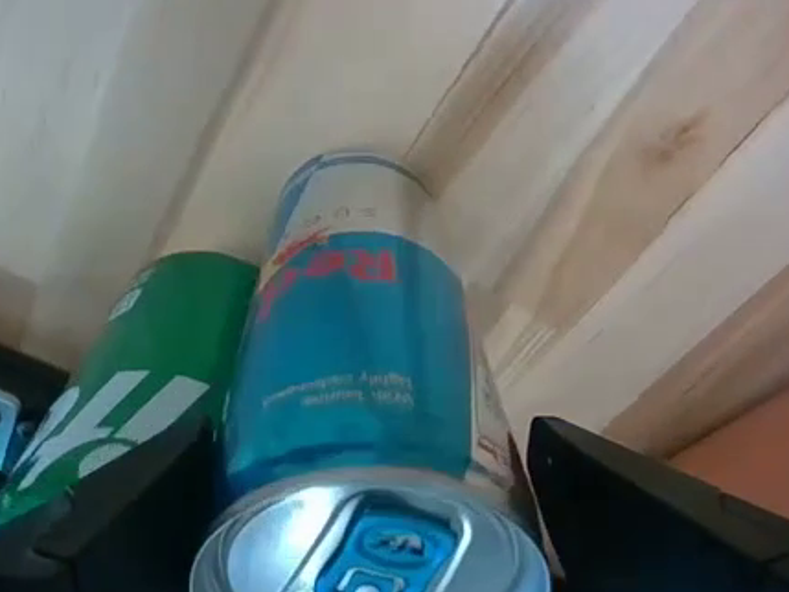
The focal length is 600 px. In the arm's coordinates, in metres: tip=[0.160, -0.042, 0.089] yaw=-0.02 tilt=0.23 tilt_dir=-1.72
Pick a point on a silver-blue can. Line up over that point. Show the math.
Silver-blue can: pixel (370, 561)
Spot straight below the gripper: (374, 441)
Error right in the image: about -0.001 m
Error up in the image: about 0.003 m
Image right, in the arm's axes = (cos(yaw), sin(yaw)) = (cos(-0.02), sin(-0.02)) = (1.000, -0.020)
Image up, in the arm's axes = (-sin(yaw), cos(yaw)) = (0.020, 1.000)
Move = error right * image right + error up * image up = -0.001 * (1.000, -0.020) + 0.003 * (0.020, 1.000) = (-0.001, 0.003) m
Goal = tip + move = (0.160, -0.042) + (-0.001, 0.003) = (0.159, -0.039) m
Distance to move = sqrt((-0.001)^2 + 0.003^2) = 0.003 m
Lined up already (within 0.02 m)? 0.003 < 0.02, so yes
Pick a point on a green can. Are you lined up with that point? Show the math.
Green can: pixel (157, 368)
Spot straight below the gripper: (374, 441)
Error right in the image: about -0.053 m
Error up in the image: about -0.014 m, after correcting for the viewing angle (in raw pixels, the point is above the landing spot)
Image right, in the arm's axes = (cos(yaw), sin(yaw)) = (cos(-0.02), sin(-0.02)) = (1.000, -0.020)
Image up, in the arm's axes = (-sin(yaw), cos(yaw)) = (0.020, 1.000)
Move = error right * image right + error up * image up = -0.053 * (1.000, -0.020) + (-0.014) * (0.020, 1.000) = (-0.053, -0.013) m
Goal = tip + move = (0.160, -0.042) + (-0.053, -0.013) = (0.107, -0.055) m
Distance to move = sqrt((-0.053)^2 + (-0.013)^2) = 0.055 m
Lined up (within 0.02 m)? 0.055 >= 0.02, so no
